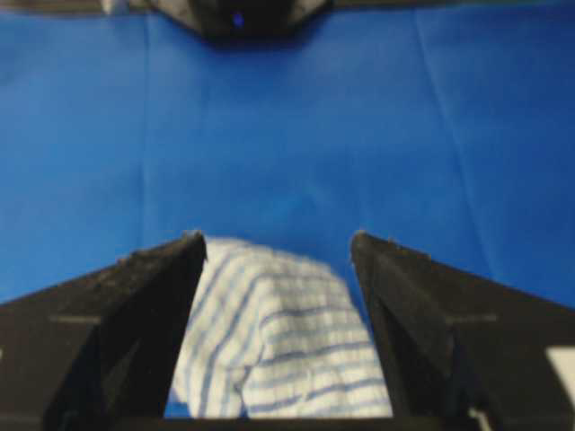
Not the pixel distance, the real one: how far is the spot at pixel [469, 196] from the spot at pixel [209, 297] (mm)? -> 248 mm
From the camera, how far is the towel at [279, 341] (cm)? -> 36.3 cm
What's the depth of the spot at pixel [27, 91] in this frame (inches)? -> 22.8 in
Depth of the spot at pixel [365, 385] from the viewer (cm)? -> 37.9 cm
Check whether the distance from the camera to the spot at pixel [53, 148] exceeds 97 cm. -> no
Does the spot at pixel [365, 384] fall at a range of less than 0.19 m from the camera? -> no
